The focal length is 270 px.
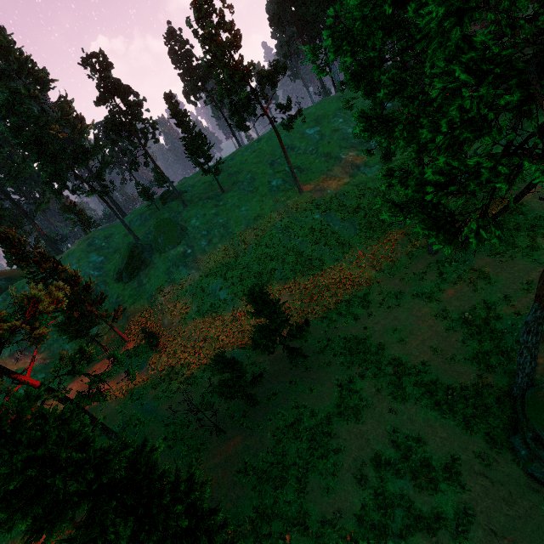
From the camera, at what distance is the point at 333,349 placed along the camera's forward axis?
77.6 ft

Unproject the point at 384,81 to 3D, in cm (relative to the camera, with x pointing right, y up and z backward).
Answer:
(393, 666, -949)

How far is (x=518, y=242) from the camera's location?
22.6 meters

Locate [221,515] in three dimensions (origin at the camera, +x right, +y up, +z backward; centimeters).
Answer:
(-220, -1060, -1184)

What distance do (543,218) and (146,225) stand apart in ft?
179

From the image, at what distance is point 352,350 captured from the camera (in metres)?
22.8

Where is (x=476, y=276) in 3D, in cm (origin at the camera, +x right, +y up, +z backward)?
(1650, -38, -2195)

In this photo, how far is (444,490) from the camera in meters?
14.1

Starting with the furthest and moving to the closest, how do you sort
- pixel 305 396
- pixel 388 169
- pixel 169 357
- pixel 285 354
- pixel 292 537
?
pixel 169 357
pixel 285 354
pixel 305 396
pixel 292 537
pixel 388 169

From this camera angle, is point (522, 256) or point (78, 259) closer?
point (522, 256)

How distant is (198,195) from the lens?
1982 inches

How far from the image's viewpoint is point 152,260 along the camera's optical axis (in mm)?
42250

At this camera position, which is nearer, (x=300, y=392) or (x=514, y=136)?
(x=514, y=136)

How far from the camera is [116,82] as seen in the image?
40.1 metres

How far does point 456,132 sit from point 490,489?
1721 centimetres

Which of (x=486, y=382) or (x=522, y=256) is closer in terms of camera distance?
(x=486, y=382)

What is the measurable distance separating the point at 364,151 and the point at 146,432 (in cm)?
2847

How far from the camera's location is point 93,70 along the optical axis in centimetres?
3841

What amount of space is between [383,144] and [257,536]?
68.5 ft

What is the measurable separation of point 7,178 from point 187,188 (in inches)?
1332

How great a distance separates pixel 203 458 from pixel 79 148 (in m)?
41.8

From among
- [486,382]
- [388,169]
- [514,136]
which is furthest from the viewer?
[486,382]

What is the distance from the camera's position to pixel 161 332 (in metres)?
32.5
